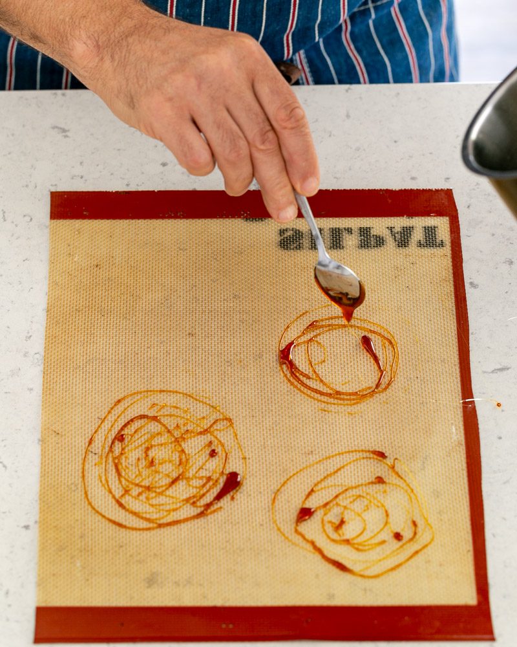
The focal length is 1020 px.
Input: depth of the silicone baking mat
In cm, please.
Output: 67.0
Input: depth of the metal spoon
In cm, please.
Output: 68.6
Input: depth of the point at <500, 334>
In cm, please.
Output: 69.4
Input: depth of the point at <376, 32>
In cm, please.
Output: 79.2
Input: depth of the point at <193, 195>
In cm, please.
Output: 72.5
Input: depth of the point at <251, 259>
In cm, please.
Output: 71.1
